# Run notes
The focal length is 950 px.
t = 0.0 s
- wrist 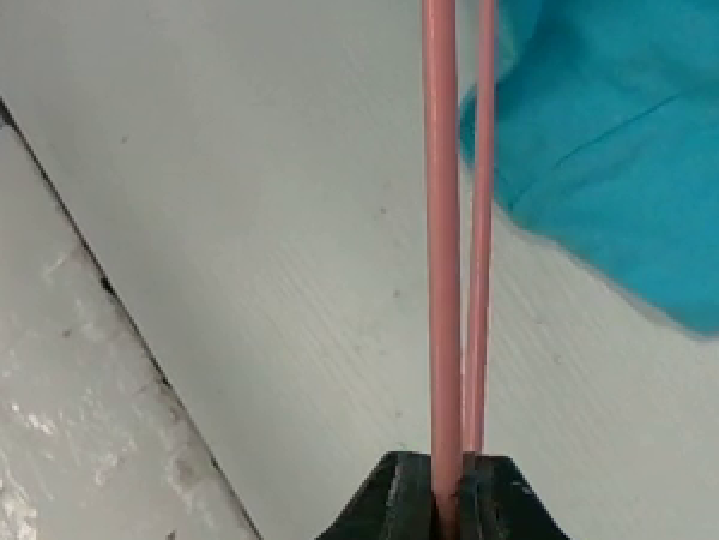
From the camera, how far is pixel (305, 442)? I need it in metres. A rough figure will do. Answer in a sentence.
The camera's distance to pixel (305, 442) comes out to 0.39 m.
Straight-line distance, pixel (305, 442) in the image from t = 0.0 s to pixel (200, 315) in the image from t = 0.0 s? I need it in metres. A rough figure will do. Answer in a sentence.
The actual distance between pixel (305, 442) in the image from t = 0.0 s and pixel (200, 315) in the image from t = 0.0 s is close to 0.07 m.
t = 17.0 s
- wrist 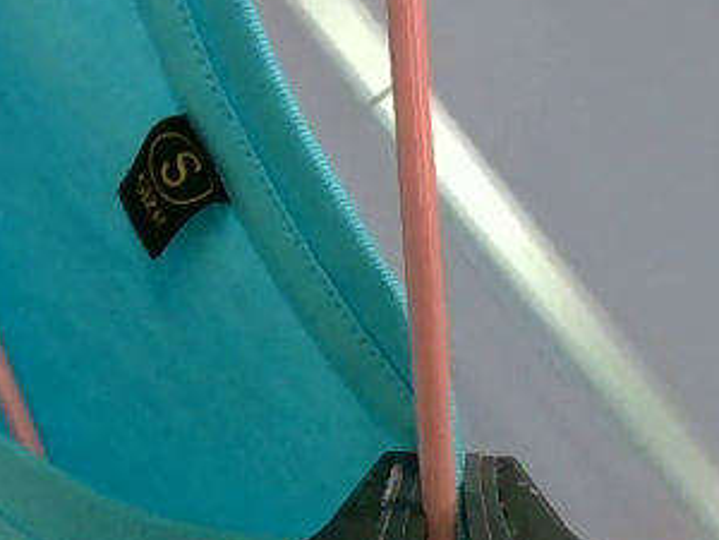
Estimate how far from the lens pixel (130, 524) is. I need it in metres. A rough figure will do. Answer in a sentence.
In camera coordinates, pixel (130, 524) has a depth of 0.16 m.
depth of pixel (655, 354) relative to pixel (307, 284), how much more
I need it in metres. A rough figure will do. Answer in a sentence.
The depth of pixel (655, 354) exceeds that of pixel (307, 284) by 0.25 m.
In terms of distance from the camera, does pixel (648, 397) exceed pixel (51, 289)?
Yes.
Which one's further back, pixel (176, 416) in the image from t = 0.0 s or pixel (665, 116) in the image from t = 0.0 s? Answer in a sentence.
Of pixel (176, 416) in the image from t = 0.0 s and pixel (665, 116) in the image from t = 0.0 s, the more distant from the viewpoint is pixel (176, 416) in the image from t = 0.0 s.
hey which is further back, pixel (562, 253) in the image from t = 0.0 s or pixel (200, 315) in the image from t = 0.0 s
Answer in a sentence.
From the camera's viewpoint, the farther of pixel (562, 253) in the image from t = 0.0 s and pixel (200, 315) in the image from t = 0.0 s is pixel (200, 315) in the image from t = 0.0 s.
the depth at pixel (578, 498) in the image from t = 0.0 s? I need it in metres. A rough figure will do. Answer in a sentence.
The estimated depth of pixel (578, 498) in the image from t = 0.0 s from the camera is 0.35 m.
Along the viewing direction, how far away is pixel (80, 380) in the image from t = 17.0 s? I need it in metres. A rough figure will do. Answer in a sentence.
Pixel (80, 380) in the image from t = 17.0 s has a depth from the camera of 0.17 m.
